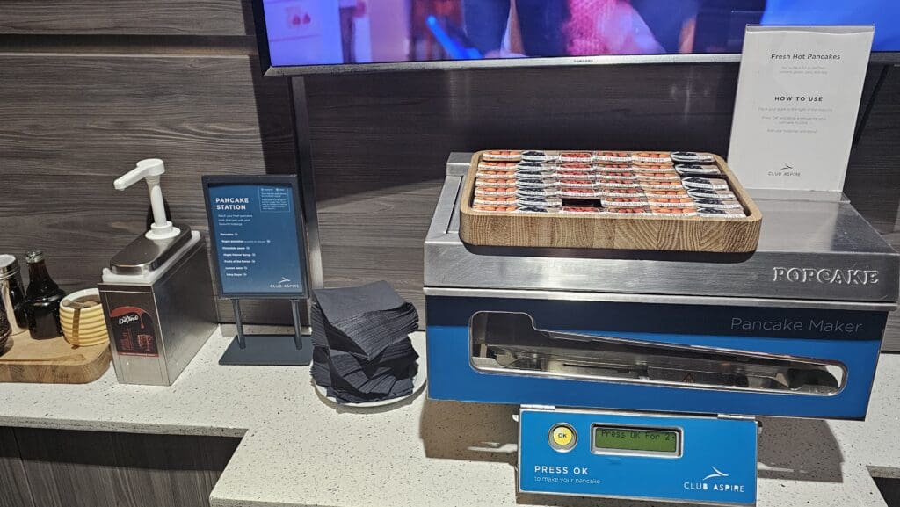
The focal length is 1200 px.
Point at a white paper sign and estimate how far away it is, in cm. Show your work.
Pixel: (798, 105)
Edge pixels: (773, 186), (822, 26)
Apparent size = √((822 - 773)² + (186 - 26)²) = 167 px
Actual size ≈ 22.8 cm
Distance from the camera = focal length × actual size / apparent size = 1200 × 22.8 / 167 = 163.8 cm
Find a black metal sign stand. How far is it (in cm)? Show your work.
Pixel: (301, 279)
Edge pixels: (250, 177), (275, 364)
Apparent size = √((275 - 250)² + (364 - 177)²) = 189 px
Actual size ≈ 29.8 cm
Distance from the camera = focal length × actual size / apparent size = 1200 × 29.8 / 189 = 189.2 cm
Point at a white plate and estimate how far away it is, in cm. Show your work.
Pixel: (415, 380)
Edge pixels: (332, 403), (425, 363)
Apparent size = √((425 - 332)² + (403 - 363)²) = 101 px
Actual size ≈ 15.7 cm
Distance from the camera = focal length × actual size / apparent size = 1200 × 15.7 / 101 = 186.5 cm
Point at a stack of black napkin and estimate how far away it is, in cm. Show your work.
Pixel: (364, 343)
Edge pixels: (353, 287), (373, 401)
Apparent size = √((373 - 353)² + (401 - 287)²) = 116 px
Actual size ≈ 16.8 cm
Distance from the camera = focal length × actual size / apparent size = 1200 × 16.8 / 116 = 173.8 cm
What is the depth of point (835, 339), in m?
1.49
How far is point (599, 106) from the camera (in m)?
1.76
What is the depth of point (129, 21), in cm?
179.9
